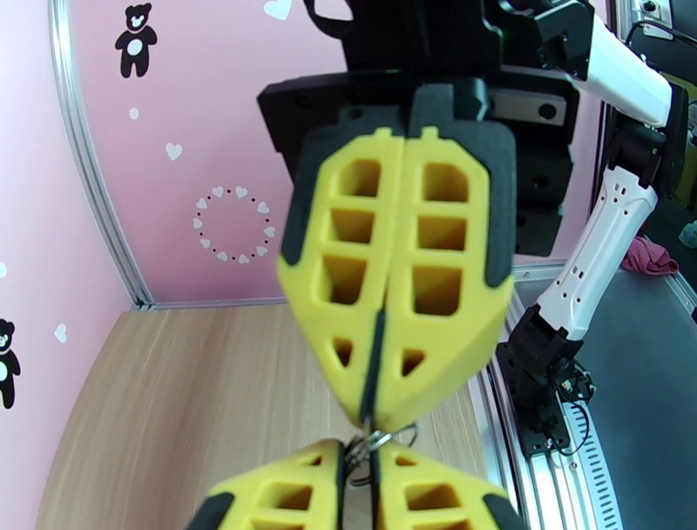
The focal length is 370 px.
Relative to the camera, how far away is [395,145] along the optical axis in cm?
8.3

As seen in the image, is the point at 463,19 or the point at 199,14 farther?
the point at 199,14

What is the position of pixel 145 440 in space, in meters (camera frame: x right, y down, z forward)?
(-0.322, 0.256, 0.443)

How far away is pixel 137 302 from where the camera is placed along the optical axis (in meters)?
0.762

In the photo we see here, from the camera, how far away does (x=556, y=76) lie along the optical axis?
88 millimetres

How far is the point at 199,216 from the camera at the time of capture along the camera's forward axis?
0.666 metres

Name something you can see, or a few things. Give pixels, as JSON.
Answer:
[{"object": "keyring", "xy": [377, 438]}]

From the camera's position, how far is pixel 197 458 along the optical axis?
42.4 cm

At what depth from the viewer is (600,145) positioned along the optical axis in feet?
1.801

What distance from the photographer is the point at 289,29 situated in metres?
0.468

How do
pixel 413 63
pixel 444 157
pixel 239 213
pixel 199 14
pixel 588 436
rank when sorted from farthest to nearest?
pixel 239 213 → pixel 199 14 → pixel 588 436 → pixel 413 63 → pixel 444 157

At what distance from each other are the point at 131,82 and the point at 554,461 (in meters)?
0.903

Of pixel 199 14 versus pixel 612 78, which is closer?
pixel 612 78

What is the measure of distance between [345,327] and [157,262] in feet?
2.602

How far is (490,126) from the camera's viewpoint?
0.258 ft

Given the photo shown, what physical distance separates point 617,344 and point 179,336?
2.607 feet

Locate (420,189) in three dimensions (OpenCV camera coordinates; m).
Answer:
(0.014, -0.019, 0.080)

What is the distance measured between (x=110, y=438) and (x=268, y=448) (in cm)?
28.6
